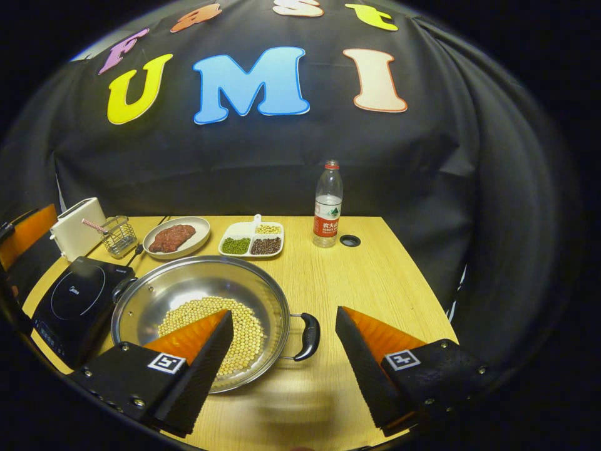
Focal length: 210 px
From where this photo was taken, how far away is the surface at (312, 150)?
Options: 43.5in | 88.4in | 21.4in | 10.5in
21.4in

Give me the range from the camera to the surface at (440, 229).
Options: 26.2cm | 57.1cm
57.1cm

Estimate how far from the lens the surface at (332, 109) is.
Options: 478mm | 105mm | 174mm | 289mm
478mm

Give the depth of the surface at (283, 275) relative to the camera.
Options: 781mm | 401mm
401mm

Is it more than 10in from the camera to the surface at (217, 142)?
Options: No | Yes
Yes

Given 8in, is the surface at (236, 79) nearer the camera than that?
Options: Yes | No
No

